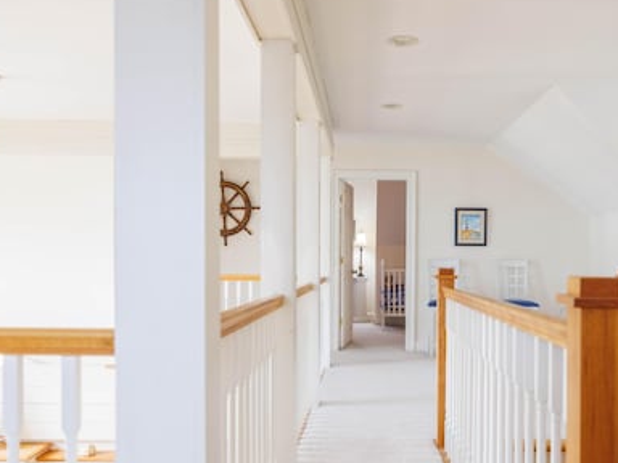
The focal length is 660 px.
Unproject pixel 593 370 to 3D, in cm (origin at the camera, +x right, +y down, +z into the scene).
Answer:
(56, 27, 125)

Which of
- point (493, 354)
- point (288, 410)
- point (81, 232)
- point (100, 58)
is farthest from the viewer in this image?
point (81, 232)

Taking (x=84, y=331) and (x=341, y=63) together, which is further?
(x=341, y=63)

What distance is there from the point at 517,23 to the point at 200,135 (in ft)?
9.22

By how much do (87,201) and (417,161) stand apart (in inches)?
137

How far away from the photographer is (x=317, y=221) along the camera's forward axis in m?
4.83

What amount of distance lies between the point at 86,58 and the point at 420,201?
4088mm

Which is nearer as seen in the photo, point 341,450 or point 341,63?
point 341,450

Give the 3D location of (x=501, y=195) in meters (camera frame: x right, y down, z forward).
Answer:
(2.19, -0.41, 7.38)

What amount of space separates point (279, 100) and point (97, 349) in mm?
1948

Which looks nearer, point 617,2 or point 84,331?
point 84,331

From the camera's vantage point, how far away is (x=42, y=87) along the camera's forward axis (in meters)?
5.19

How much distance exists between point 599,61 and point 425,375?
2.97 m

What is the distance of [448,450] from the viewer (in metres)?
3.29

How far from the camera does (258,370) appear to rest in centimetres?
243

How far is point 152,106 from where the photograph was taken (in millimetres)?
1355

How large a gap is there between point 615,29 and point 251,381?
113 inches

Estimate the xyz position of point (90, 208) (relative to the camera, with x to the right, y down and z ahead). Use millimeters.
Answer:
(-2020, -208, 6385)

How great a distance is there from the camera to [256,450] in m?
2.39

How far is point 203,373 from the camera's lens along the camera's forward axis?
1337 mm

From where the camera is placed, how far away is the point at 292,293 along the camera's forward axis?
3.18 m

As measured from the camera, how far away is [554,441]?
4.88 ft

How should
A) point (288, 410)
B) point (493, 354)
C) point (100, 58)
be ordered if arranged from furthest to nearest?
point (100, 58)
point (288, 410)
point (493, 354)
